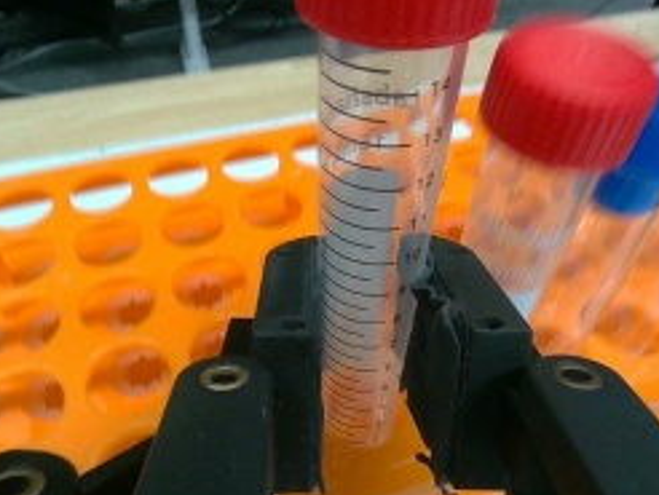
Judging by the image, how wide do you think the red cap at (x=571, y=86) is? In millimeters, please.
19 millimeters
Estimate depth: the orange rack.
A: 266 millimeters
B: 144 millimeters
B
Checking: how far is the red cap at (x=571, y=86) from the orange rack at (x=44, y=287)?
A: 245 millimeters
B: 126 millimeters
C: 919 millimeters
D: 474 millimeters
B
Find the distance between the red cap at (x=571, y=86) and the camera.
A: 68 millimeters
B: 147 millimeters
A
